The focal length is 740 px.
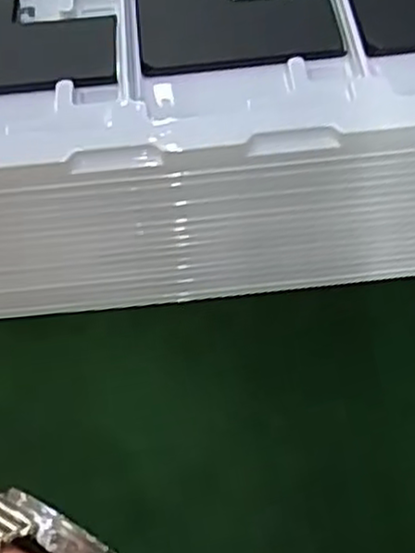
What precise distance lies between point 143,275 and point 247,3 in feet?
0.449

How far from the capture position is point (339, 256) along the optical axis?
357 mm

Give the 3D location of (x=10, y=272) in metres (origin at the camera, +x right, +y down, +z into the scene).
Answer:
(-0.091, -0.002, 0.344)

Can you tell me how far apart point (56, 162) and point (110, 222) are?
0.041 metres

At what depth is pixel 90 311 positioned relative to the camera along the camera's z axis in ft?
1.229

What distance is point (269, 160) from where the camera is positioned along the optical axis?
296 millimetres

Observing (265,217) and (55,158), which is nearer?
(55,158)

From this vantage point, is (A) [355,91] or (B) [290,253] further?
(B) [290,253]

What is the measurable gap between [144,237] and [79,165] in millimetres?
53

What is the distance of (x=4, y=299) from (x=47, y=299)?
2.1 cm

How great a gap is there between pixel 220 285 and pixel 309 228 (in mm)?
57

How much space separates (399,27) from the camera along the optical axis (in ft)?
1.093

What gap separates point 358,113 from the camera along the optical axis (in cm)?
29.5

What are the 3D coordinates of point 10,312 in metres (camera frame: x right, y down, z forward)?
(-0.098, 0.018, 0.369)

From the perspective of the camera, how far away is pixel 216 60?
328mm

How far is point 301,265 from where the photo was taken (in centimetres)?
36.0

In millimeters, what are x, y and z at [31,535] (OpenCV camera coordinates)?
(-54, 80, 227)

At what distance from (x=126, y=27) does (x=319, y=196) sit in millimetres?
124

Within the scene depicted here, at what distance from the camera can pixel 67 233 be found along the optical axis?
1.067ft

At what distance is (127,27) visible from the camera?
1.153 feet
